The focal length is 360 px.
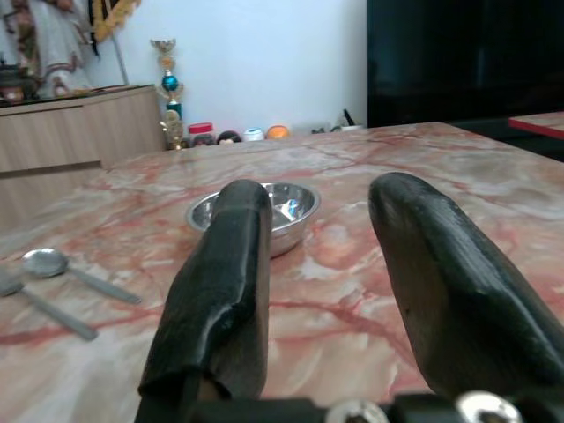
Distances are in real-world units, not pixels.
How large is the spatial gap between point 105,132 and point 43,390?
99.5 cm

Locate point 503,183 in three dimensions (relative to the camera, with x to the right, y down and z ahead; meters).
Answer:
(0.306, -0.033, 0.487)

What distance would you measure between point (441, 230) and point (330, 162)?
622 millimetres

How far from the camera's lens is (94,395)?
203 mm

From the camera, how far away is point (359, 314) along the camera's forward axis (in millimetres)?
252

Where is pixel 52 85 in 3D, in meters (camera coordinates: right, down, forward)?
(-0.798, -0.423, 1.224)

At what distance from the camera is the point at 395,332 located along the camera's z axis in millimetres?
231

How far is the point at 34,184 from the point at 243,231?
1.207 metres

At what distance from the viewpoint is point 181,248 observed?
15.18 inches

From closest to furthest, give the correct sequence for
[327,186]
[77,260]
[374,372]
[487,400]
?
[487,400] → [374,372] → [77,260] → [327,186]

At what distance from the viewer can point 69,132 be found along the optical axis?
3.191 feet

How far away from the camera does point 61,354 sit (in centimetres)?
23.9

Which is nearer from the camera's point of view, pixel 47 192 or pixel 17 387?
pixel 17 387

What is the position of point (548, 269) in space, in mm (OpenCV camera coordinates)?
(217, 50, 286)

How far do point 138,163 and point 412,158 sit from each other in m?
0.622

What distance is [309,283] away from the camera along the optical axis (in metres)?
0.295

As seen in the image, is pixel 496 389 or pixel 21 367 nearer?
pixel 496 389

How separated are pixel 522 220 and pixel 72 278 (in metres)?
0.460

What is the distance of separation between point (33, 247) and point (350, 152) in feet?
1.866

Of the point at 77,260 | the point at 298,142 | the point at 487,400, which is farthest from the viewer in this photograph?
the point at 298,142

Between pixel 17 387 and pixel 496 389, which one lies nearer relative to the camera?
pixel 496 389

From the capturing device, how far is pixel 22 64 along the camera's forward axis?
1198mm

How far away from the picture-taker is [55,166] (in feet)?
3.341
